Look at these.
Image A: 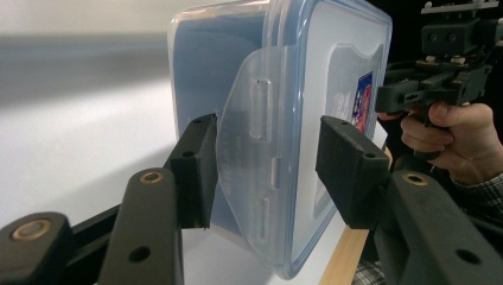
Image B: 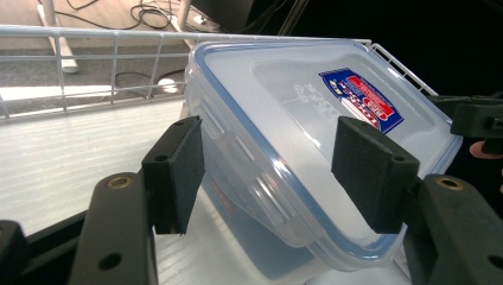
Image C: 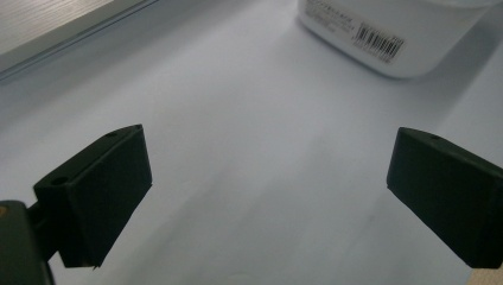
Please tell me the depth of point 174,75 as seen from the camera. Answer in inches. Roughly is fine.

7in.

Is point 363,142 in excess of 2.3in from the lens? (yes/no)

Yes.

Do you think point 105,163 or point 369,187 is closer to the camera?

Point 105,163.

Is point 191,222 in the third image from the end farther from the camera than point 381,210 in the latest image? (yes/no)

No.

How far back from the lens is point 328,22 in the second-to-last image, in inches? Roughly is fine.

54in.

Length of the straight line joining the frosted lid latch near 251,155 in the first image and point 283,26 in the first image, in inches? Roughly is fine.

2in.

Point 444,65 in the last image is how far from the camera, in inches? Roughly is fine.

7in.

